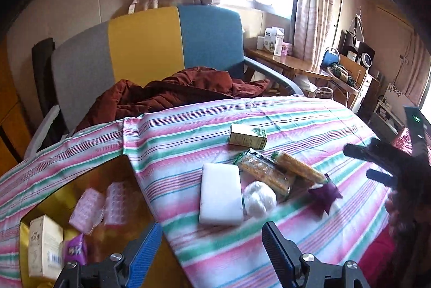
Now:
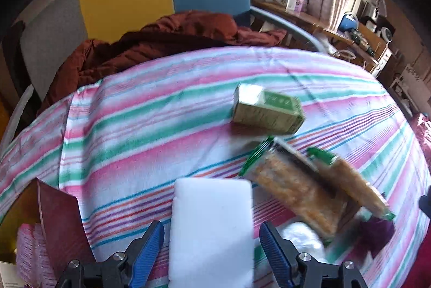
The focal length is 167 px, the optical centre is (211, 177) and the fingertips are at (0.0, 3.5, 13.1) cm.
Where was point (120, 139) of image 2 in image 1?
[168, 149]
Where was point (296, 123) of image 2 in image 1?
[262, 141]
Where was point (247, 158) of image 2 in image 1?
[236, 157]
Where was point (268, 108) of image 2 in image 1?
[247, 134]
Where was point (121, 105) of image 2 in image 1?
[165, 132]
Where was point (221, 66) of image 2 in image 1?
[223, 113]
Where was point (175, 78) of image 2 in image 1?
[196, 119]
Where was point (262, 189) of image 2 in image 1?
[244, 171]
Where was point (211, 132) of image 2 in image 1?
[218, 148]
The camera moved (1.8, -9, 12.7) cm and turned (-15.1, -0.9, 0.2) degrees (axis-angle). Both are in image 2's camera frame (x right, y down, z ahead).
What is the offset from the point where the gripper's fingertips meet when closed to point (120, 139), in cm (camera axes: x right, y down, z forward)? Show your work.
In image 1: (168, 149)
Lens distortion: too large to triangulate
Estimated depth ≈ 15.1 cm
Right of the camera ≈ -9.3 cm
Down from the camera ≈ -4.0 cm
From the fingertips = (right, down, depth) − fingertips = (-9.3, -4.0, 15.1) − (0.0, 3.5, 13.1) = (-9.3, -7.5, 2.0) cm
Would closing now pinch that exact spot? no
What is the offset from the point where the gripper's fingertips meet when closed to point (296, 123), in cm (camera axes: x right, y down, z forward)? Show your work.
In image 1: (262, 141)
Lens distortion: too large to triangulate
Estimated depth ≈ 14.6 cm
Right of the camera ≈ 8.5 cm
Down from the camera ≈ -5.5 cm
From the fingertips = (right, down, depth) − fingertips = (8.5, -5.5, 14.6) − (0.0, 3.5, 13.1) = (8.5, -9.0, 1.5) cm
Would closing now pinch that exact spot? no
